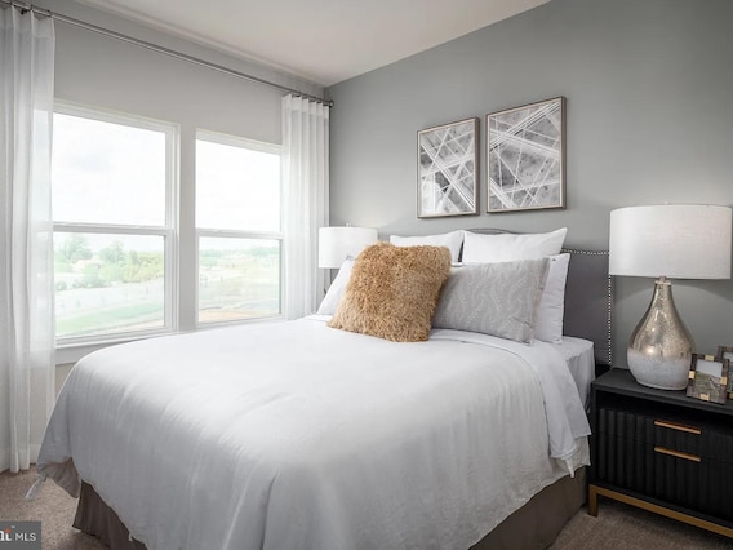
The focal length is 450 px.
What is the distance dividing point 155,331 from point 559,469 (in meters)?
2.72

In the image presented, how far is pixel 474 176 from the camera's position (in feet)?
10.1

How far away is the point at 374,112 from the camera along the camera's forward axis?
3766 millimetres

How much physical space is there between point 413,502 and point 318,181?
3265 mm

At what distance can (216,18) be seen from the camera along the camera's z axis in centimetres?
297

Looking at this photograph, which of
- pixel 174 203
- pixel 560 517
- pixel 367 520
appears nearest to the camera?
pixel 367 520

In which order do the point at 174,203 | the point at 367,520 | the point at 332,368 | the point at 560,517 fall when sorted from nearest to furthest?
1. the point at 367,520
2. the point at 332,368
3. the point at 560,517
4. the point at 174,203

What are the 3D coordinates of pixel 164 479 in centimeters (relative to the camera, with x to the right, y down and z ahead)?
(-55, 56, 123)

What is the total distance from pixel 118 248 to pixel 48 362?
0.84 metres

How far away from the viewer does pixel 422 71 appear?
341 centimetres

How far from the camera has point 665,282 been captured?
2.02 metres

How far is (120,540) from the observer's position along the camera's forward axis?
1.67m

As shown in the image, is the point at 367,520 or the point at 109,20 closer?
the point at 367,520

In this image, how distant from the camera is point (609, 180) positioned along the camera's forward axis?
2504 mm

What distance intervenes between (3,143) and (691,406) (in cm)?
358

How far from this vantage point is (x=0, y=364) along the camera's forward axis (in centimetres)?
246

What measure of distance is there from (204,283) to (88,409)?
6.21 ft

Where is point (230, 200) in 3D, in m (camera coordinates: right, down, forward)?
(-1.10, -0.60, 3.66)

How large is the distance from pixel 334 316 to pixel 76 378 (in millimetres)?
1192

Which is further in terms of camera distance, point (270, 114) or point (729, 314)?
point (270, 114)

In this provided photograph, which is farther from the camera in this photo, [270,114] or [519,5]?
[270,114]

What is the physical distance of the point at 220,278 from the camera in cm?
360

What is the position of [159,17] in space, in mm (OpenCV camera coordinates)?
(-1365, -1696, 2972)
